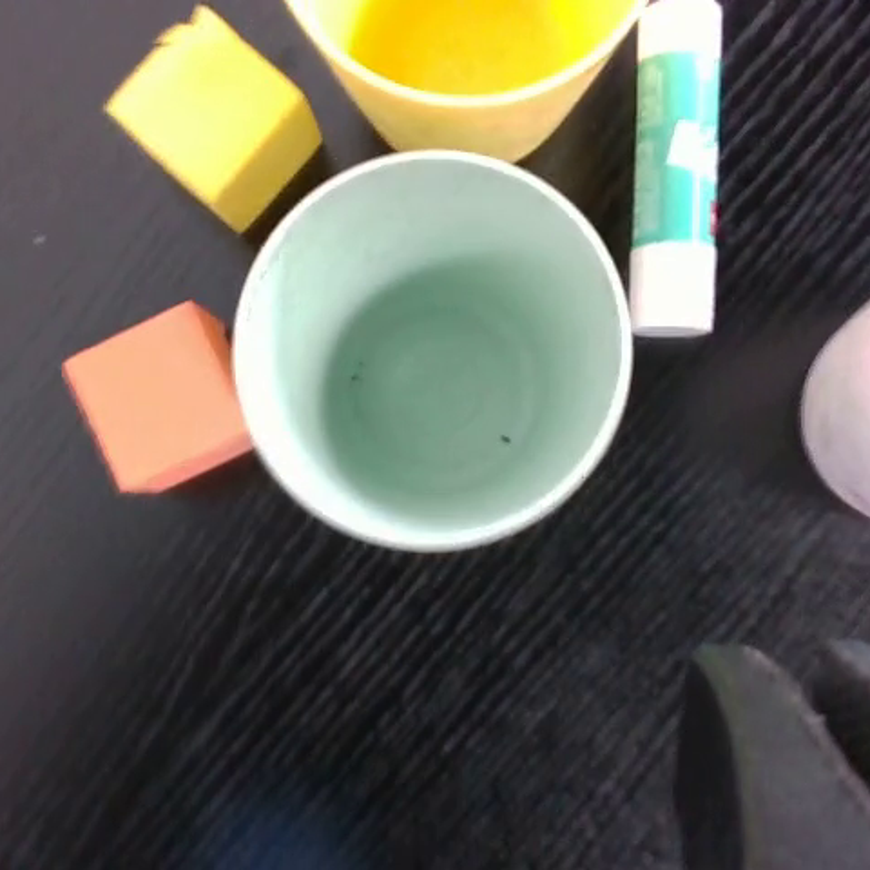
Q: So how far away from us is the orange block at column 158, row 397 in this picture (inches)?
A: 10.7 in
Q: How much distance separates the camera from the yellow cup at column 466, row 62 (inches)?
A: 11.7 in
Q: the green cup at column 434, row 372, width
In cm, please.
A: 7.2 cm
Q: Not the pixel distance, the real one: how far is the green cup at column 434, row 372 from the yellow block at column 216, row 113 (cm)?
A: 8.4 cm
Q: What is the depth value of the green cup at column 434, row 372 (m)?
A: 0.283 m
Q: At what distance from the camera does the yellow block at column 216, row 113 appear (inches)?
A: 10.7 in
